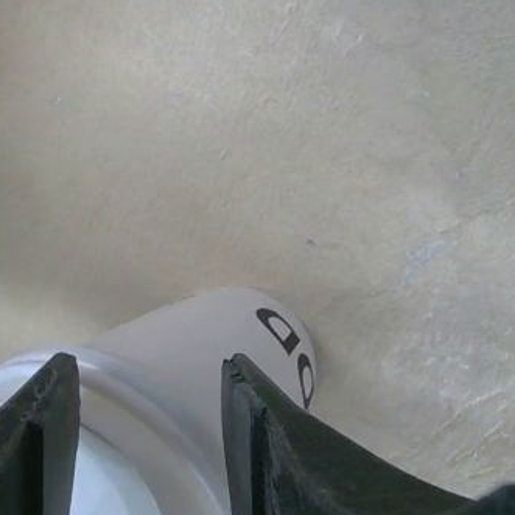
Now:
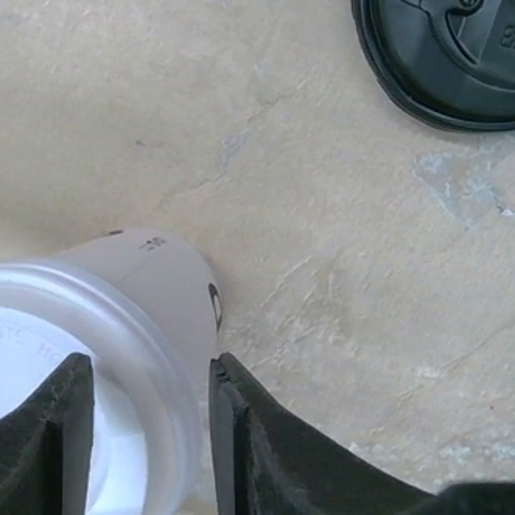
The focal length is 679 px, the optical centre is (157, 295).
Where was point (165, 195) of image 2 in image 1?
[334, 300]
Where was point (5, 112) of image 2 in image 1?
[166, 193]
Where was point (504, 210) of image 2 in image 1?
out of view
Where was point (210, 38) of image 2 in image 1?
[405, 137]
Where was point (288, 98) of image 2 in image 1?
[493, 214]
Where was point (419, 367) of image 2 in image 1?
out of view
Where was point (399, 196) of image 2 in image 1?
out of view
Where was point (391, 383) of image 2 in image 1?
out of view
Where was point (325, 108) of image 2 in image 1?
out of view
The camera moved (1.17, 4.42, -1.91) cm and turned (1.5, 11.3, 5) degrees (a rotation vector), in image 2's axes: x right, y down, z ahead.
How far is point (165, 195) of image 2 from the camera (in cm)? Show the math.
Same point in image 1: (334, 300)
Lens distortion: small
Without the rotation = (334, 300) rotated by (-1.5, -11.3, -5) degrees = (197, 308)
Disparity in y = 308 - 195 = 113 px
Pixels from centre = 308 - 295 = 13 px
Depth = (focal length · move down - pixels from centre · move ahead) / disparity = (679 · 4.42 - 13 · (-1.91)) / 113 = (3001.18 - (-24.83)) / 113 = 3026.01 / 113 = 26.8 cm
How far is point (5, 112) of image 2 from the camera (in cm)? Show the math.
Same point in image 1: (166, 193)
Lens distortion: small
Without the rotation = (166, 193) rotated by (-1.5, -11.3, -5) degrees = (23, 215)
Disparity in y = 215 - 112 = 103 px
Pixels from centre = 215 - 295 = -80 px
Depth = (focal length · move down - pixels from centre · move ahead) / disparity = (679 · 4.42 - (-80) · (-1.91)) / 103 = (3001.18 - 152.8) / 103 = 2848.38 / 103 = 27.7 cm
